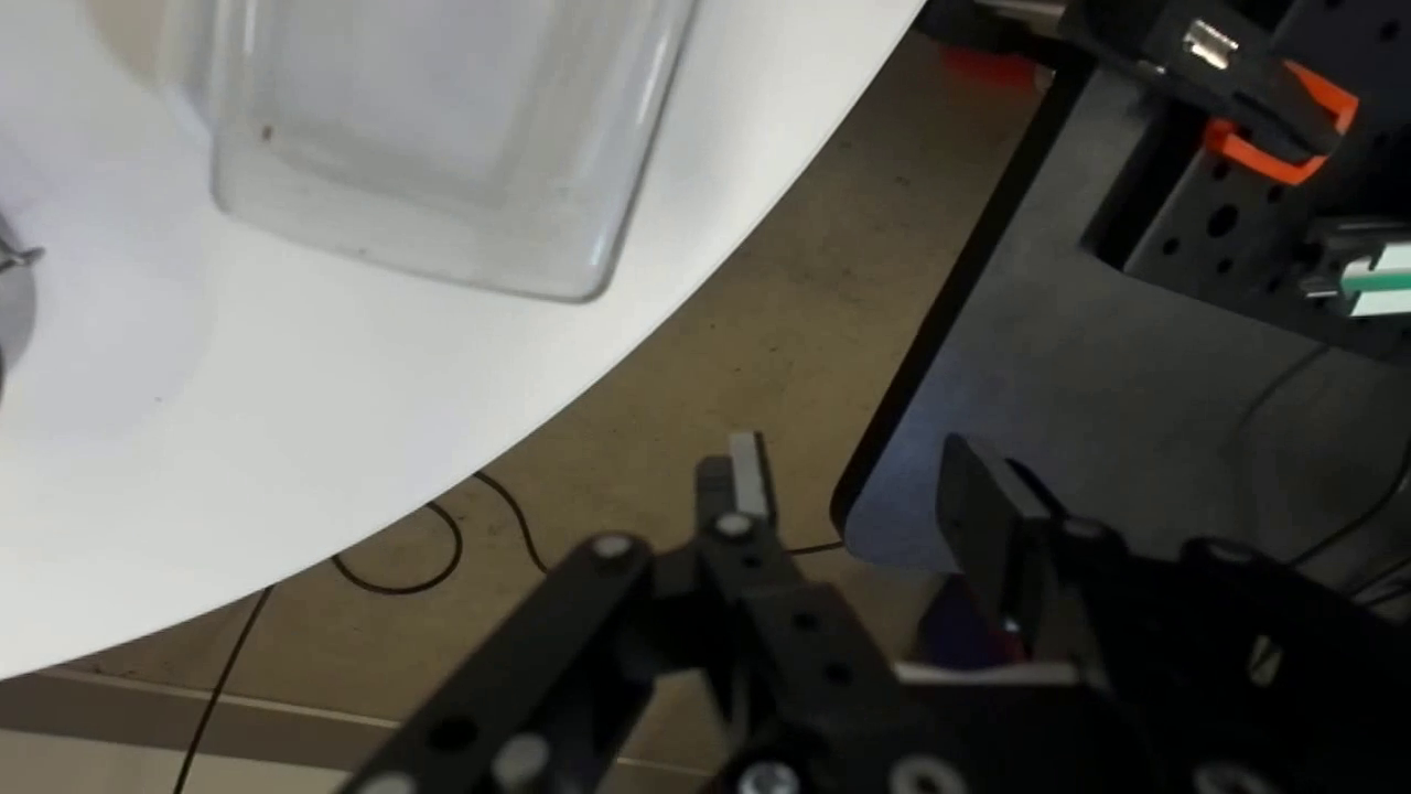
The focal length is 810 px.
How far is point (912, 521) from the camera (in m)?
0.307
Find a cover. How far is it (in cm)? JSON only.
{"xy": [409, 165], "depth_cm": 22.3}
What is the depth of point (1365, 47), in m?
0.228
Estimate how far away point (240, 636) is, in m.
1.341
